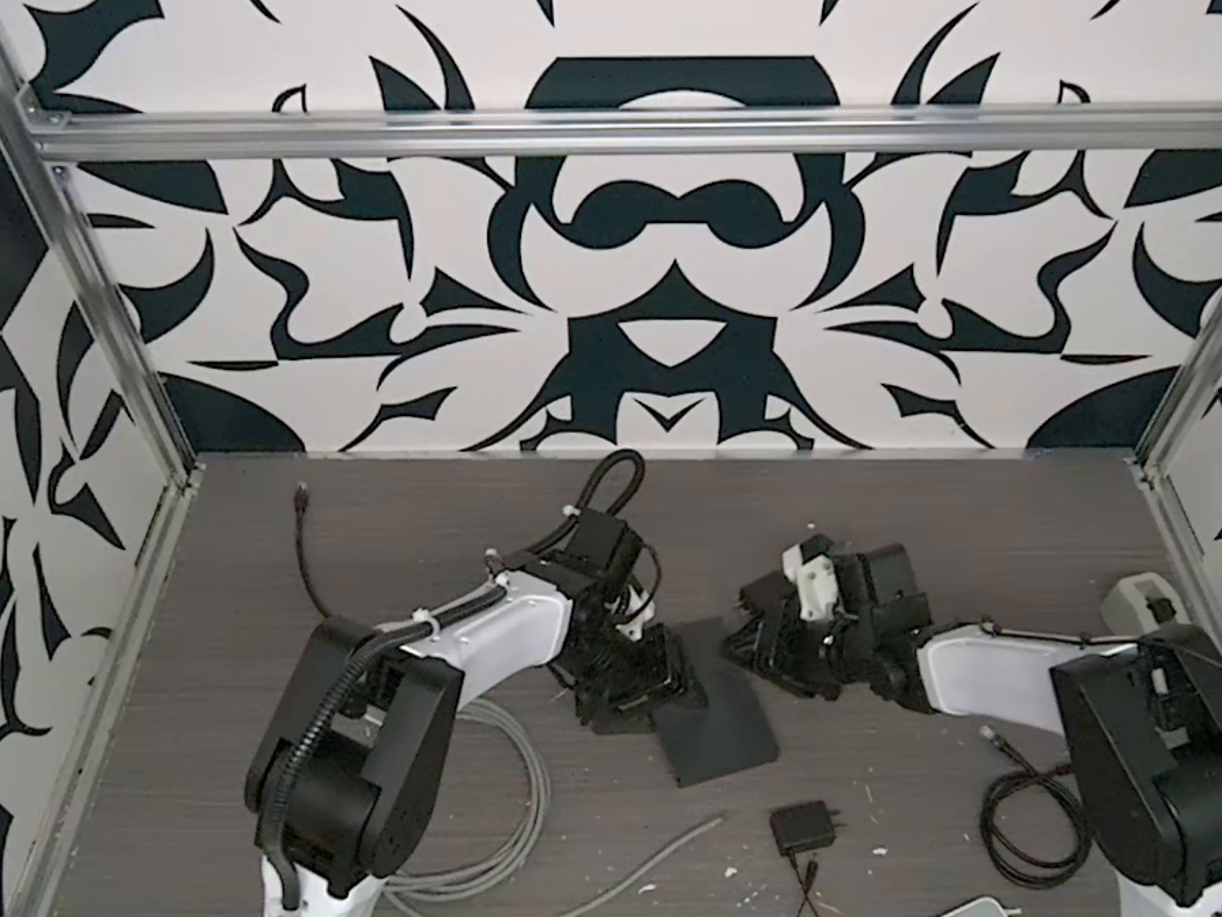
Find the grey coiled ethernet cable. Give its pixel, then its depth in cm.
(505, 901), 89.9 cm
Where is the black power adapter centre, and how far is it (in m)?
(800, 829), 0.923 m
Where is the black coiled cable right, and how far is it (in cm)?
(1030, 875), 90.7 cm
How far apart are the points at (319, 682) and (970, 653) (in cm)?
43.5
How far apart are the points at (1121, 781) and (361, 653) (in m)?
0.431
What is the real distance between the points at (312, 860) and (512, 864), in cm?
33.5
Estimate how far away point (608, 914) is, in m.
0.892
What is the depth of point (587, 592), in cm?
77.2
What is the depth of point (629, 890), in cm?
90.3
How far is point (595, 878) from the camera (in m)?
0.910
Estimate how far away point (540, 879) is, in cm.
91.1
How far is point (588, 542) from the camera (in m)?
0.856
